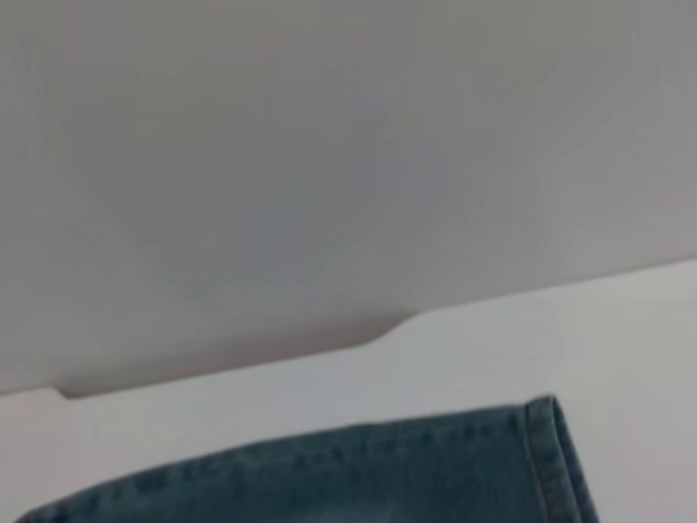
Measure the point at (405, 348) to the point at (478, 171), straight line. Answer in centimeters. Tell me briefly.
A string stretched from the point at (405, 348) to the point at (478, 171) would measure 15 centimeters.
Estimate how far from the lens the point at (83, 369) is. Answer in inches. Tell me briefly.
Along the camera's viewing axis, the point at (83, 369) is 25 inches out.
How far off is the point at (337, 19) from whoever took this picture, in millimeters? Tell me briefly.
From where the picture was taken, the point at (337, 19) is about 356 millimeters away.
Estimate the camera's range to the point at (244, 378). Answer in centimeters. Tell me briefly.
Relative to the camera, the point at (244, 378) sits at a depth of 55 centimeters.
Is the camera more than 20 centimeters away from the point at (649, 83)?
yep
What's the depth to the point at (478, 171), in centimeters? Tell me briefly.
The point at (478, 171) is at a depth of 42 centimeters.
